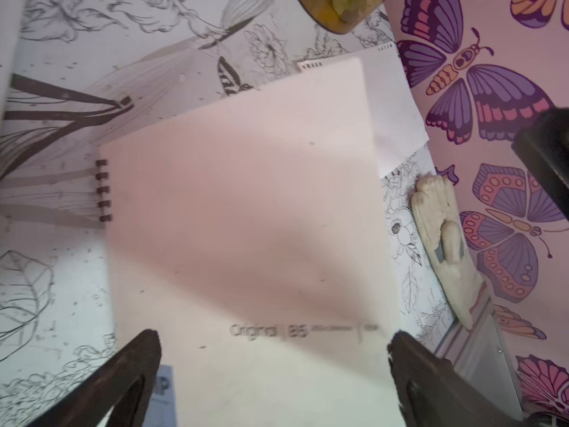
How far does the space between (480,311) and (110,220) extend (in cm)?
62.7

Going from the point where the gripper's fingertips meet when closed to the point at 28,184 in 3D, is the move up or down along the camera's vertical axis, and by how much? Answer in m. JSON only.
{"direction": "up", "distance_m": 0.067}

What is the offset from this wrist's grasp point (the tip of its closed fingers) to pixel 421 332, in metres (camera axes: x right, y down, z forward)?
(0.212, 0.122, 0.282)

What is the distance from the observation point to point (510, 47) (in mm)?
363

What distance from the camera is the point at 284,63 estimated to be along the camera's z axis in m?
0.285

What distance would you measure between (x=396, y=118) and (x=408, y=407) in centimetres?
40.4

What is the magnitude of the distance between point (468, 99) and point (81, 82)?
1.768 ft

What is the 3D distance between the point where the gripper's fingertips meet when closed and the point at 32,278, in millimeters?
168

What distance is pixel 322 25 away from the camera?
1.080 ft

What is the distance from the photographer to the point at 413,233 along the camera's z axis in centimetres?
39.4

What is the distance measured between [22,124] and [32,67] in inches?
1.56

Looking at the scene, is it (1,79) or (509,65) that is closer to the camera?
(1,79)

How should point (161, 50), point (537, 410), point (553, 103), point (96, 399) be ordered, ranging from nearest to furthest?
point (96, 399) → point (161, 50) → point (553, 103) → point (537, 410)

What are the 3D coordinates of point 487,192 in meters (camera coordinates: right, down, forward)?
(0.370, -0.036, 0.449)

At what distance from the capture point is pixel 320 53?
0.321 m

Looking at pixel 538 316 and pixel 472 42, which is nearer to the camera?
pixel 472 42

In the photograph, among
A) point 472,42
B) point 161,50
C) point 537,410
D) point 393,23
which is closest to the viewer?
point 161,50

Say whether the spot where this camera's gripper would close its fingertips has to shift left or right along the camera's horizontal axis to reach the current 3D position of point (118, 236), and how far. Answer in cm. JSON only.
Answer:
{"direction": "left", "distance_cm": 12.1}

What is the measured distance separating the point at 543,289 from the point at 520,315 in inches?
3.02

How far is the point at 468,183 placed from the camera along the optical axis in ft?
1.535

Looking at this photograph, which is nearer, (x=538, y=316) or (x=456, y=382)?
(x=456, y=382)

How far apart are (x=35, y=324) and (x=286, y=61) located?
0.319m

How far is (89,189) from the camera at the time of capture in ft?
0.556

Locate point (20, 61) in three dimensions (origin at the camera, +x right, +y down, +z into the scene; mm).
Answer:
(-182, -98, 156)

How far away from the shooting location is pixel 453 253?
0.411m

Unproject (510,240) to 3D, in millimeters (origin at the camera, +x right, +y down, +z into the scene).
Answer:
(411, 46, 452)

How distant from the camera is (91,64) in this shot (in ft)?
0.585
